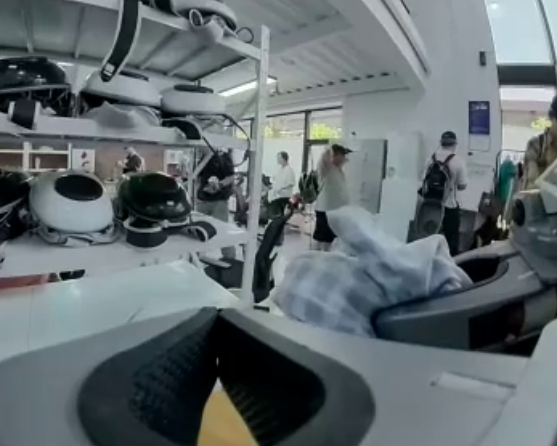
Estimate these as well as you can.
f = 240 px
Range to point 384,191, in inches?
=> Roughly 132.9 inches.
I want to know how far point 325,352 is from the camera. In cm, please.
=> The camera is 7.2 centimeters from point 325,352.
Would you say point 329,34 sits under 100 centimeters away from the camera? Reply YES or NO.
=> NO
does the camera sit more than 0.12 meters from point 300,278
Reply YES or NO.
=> YES
